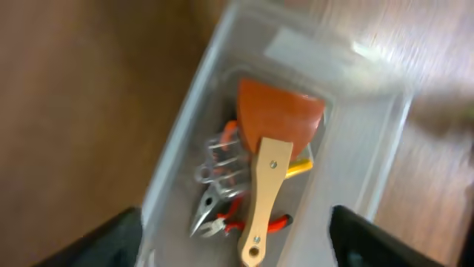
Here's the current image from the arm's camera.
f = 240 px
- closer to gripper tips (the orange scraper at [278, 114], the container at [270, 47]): orange scraper
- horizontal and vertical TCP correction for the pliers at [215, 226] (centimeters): 3 to the left, then 15 down
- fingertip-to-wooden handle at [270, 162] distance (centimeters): 15
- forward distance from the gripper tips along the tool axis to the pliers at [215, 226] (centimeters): 13
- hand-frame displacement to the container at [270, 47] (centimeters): 3 to the right, then 4 up, then 19 forward
